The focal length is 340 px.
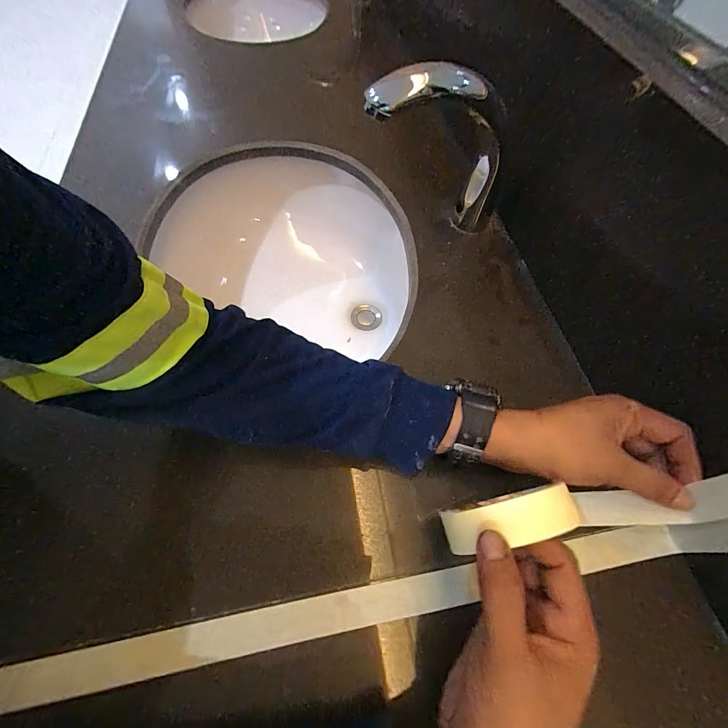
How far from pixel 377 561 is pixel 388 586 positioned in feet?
0.059

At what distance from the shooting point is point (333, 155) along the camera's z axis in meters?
0.529

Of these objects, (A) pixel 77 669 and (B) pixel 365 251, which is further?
(B) pixel 365 251

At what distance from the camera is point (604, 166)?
1.195 ft

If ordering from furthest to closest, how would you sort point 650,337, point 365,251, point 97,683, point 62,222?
1. point 365,251
2. point 650,337
3. point 97,683
4. point 62,222

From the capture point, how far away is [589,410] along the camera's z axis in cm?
25.5

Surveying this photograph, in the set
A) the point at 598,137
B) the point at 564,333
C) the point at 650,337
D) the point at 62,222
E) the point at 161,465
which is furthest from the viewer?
the point at 564,333

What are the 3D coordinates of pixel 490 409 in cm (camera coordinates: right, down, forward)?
(9.6, 3.5, 26.0)

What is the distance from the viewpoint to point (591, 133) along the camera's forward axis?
33.8cm

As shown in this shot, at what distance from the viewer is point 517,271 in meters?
0.492

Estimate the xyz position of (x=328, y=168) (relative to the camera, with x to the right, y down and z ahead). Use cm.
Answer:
(-5.7, -31.5, 55.2)

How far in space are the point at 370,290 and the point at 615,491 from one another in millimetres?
479

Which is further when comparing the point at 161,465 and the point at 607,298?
the point at 607,298

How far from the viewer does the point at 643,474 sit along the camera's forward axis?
0.237 m

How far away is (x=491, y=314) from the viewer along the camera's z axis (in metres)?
0.541

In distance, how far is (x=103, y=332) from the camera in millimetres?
195

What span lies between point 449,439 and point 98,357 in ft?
0.781

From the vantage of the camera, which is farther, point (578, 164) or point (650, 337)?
point (650, 337)

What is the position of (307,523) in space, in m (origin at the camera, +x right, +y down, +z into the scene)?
(-0.047, 0.133, 0.285)

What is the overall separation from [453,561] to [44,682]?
0.289m

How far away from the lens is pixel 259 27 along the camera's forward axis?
0.945 metres

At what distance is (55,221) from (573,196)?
1.555ft

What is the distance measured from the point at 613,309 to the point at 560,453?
0.304m
